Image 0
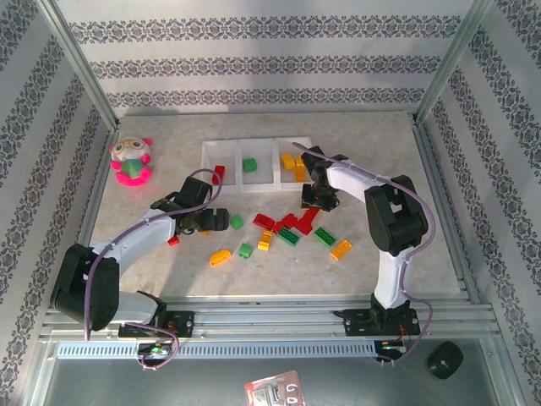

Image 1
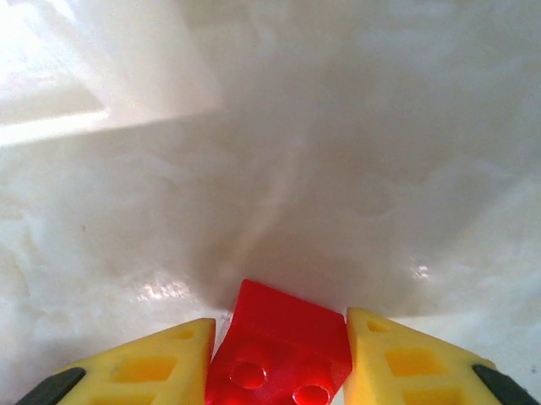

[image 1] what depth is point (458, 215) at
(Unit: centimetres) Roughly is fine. 9
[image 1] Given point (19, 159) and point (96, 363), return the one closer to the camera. point (96, 363)
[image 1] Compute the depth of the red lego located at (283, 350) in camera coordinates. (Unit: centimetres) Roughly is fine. 8
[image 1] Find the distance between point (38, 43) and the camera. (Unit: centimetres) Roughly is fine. 8
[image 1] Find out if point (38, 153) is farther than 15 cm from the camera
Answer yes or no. No
